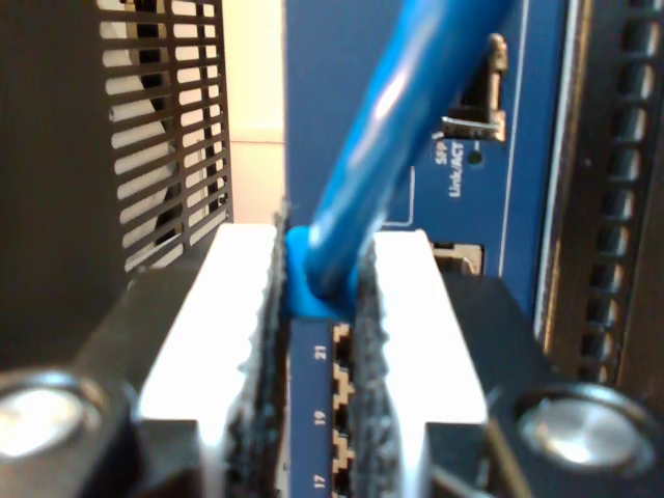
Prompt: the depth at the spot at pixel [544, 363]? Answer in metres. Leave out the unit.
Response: 0.072

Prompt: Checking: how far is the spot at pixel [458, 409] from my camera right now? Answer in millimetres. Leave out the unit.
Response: 65

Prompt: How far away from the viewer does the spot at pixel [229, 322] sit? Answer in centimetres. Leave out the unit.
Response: 8.0

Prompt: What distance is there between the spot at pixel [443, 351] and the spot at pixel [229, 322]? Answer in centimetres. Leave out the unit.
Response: 2.7

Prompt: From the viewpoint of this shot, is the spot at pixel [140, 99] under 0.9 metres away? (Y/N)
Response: Y

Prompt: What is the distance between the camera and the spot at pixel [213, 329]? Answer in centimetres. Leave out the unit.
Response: 7.8

